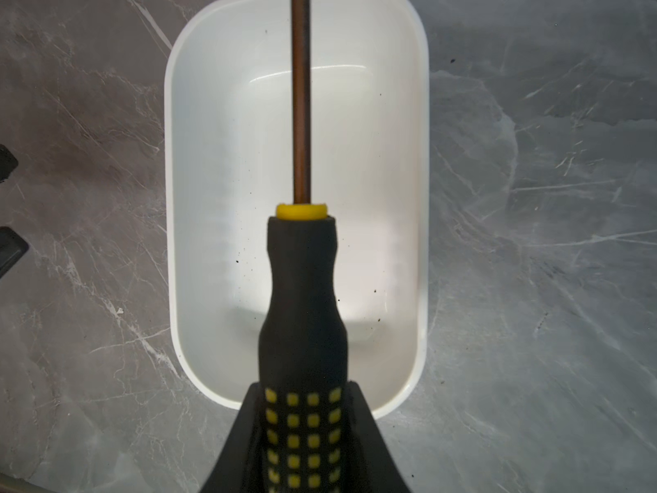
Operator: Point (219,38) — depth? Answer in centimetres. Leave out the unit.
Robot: 18.1
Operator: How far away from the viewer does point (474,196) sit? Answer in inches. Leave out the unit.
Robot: 8.4
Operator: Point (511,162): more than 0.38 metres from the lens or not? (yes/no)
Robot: no
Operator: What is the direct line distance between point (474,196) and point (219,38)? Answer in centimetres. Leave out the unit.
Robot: 21.0
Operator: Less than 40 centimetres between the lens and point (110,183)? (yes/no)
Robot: yes
